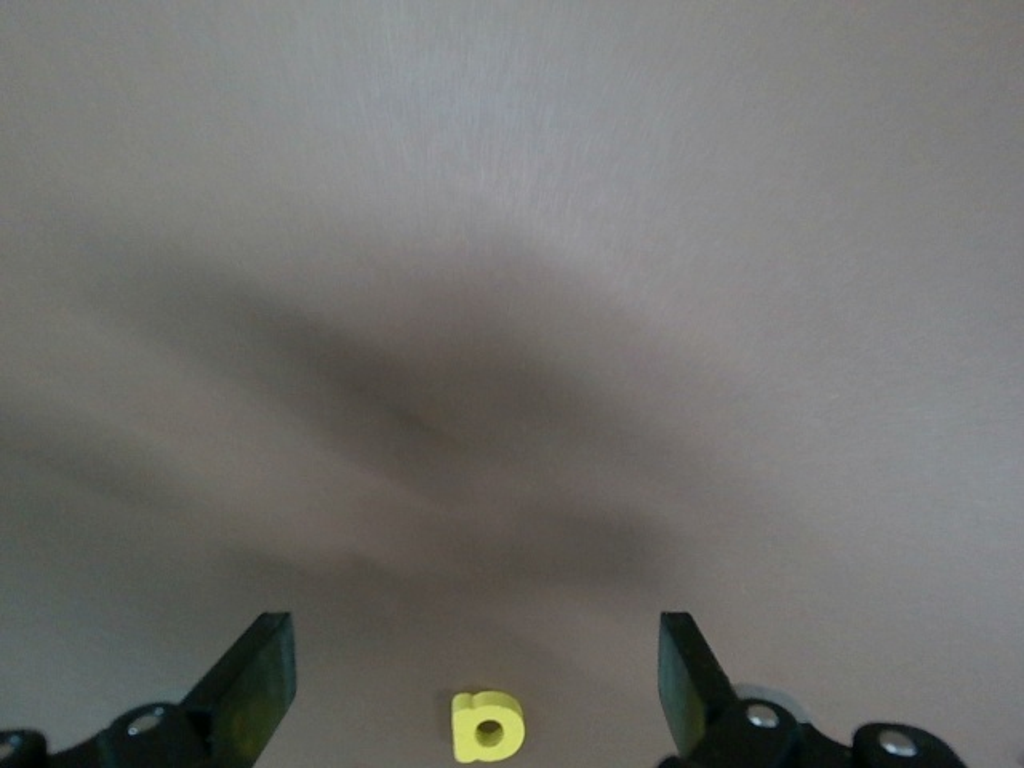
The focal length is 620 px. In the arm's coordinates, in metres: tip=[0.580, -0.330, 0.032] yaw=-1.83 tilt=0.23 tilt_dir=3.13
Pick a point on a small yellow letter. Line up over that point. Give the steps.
Small yellow letter: pixel (488, 728)
Where the gripper would land: (477, 542)
Offset right in the picture: about 0.001 m
Offset up in the picture: about -0.075 m
Picture right, in the arm's axes = (cos(yaw), sin(yaw)) = (cos(-1.83), sin(-1.83)) = (-0.256, -0.967)
Picture up, in the arm's axes = (-sin(yaw), cos(yaw)) = (0.967, -0.256)
Move = offset right * picture right + offset up * picture up = 0.001 * (-0.256, -0.967) + (-0.075) * (0.967, -0.256) = (-0.073, 0.018) m
Goal = tip + move = (0.580, -0.330) + (-0.073, 0.018) = (0.507, -0.312) m
Distance to move = sqrt((-0.073)^2 + 0.018^2) = 0.075 m
Lined up before moving (within 0.02 m)? 0.075 >= 0.02, so no
